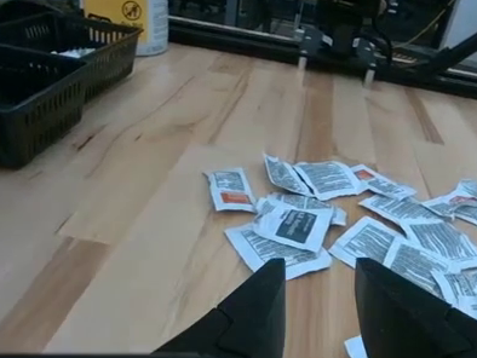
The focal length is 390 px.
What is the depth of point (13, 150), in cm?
26.8
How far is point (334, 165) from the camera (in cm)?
35.6
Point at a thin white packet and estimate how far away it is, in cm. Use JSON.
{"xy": [379, 184], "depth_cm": 34.4}
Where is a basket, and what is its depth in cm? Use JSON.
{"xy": [9, 91], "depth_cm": 34.3}
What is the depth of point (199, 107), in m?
0.428
